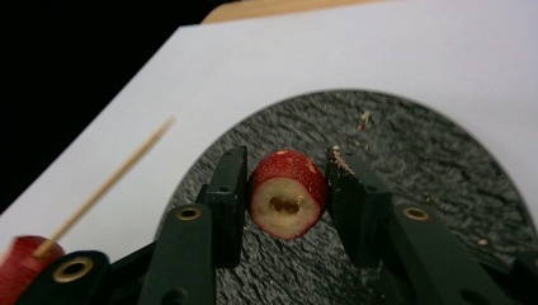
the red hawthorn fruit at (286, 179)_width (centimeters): 3.0
